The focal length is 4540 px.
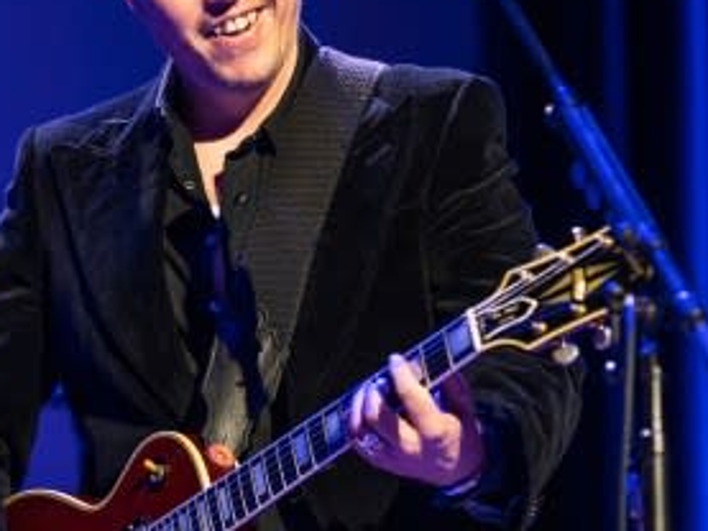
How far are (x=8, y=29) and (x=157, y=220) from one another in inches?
131

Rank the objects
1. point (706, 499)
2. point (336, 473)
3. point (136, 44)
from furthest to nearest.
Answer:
point (136, 44) → point (706, 499) → point (336, 473)

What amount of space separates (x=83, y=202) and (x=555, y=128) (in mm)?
1636

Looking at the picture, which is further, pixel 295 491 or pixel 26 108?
pixel 26 108

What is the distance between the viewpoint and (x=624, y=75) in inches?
336

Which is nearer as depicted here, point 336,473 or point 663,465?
point 663,465

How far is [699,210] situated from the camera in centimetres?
810

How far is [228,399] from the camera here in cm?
571

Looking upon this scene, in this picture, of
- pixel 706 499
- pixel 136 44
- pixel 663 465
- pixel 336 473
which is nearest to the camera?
pixel 663 465

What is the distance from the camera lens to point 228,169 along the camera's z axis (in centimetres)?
594

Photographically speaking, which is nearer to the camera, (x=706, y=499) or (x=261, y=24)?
(x=261, y=24)

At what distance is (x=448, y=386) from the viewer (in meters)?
5.05

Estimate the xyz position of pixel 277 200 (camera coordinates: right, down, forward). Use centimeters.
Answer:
(-10, -8, 580)

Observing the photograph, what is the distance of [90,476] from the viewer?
6046 millimetres

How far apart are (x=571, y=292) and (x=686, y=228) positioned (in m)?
3.41

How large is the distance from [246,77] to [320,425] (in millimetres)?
738

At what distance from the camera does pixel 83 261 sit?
20.0 feet

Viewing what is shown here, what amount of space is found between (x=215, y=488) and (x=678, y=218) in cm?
285

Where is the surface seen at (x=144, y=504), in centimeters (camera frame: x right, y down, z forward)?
(-26, 30, 572)

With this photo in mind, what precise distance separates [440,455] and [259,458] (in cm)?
49

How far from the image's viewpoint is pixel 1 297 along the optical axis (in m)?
6.27

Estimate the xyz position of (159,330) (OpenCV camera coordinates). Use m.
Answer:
(-0.25, 0.08, 5.80)

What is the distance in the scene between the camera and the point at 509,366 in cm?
526
